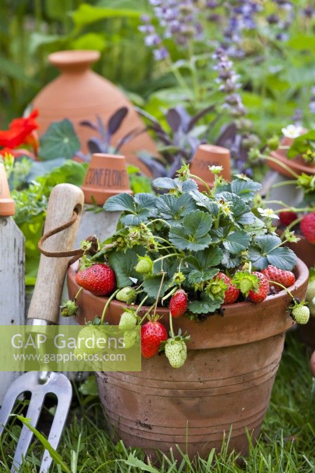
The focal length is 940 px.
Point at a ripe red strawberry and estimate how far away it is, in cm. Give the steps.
Position in the image: (97, 279)
Opposite edges: (75, 276), (115, 282)
Apparent size = √((115 - 75)² + (282 - 276)²) = 40 px
True size ≈ 3.8 cm
Distance = focal length · true size / apparent size = 940 · 3.8 / 40 = 89.3 cm
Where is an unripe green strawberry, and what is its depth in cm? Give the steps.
Position in the image: (86, 340)
Opposite edges: (77, 357), (96, 327)
Apparent size = √((96 - 77)² + (357 - 327)²) = 36 px
True size ≈ 3.4 cm
Distance = focal length · true size / apparent size = 940 · 3.4 / 36 = 88.8 cm
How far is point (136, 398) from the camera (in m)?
0.93
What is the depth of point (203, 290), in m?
0.87
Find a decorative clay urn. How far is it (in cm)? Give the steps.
Position in the image: (88, 102)
Opposite edges: (49, 61), (155, 154)
Apparent size = √((155 - 49)² + (154 - 61)²) = 141 px
True size ≈ 23.1 cm
Distance = focal length · true size / apparent size = 940 · 23.1 / 141 = 154.0 cm
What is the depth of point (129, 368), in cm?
91.4
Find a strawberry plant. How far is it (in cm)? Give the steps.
Position in the image: (191, 255)
Opposite edges: (79, 284), (292, 232)
Apparent size = √((292 - 79)² + (284 - 232)²) = 219 px
True size ≈ 20.9 cm
Distance = focal length · true size / apparent size = 940 · 20.9 / 219 = 89.7 cm
